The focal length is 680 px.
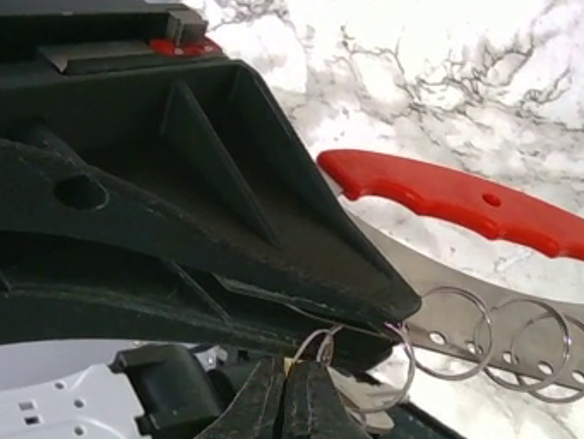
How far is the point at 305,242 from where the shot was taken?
16.0 cm

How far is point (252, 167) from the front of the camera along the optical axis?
0.581 ft

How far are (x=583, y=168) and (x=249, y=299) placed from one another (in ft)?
0.743

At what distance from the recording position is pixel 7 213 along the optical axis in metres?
0.132

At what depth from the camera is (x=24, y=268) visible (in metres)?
0.150

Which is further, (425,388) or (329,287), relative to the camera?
(425,388)

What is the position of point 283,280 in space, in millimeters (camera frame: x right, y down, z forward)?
(-2, 14, 150)

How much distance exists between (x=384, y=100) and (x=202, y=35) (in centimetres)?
26.2

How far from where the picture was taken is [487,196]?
0.220 m

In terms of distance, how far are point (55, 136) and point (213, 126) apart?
0.050 m

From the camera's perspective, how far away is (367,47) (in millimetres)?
438

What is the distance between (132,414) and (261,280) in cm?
29.6

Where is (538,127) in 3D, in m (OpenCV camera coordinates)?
(0.125, -0.046, 0.342)

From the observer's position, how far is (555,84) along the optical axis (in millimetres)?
333

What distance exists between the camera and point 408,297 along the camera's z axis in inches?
6.23

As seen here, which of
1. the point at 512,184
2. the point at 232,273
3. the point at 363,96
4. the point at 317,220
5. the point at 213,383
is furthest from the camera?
the point at 213,383

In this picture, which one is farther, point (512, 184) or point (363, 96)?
point (363, 96)

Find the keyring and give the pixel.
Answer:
(452, 333)
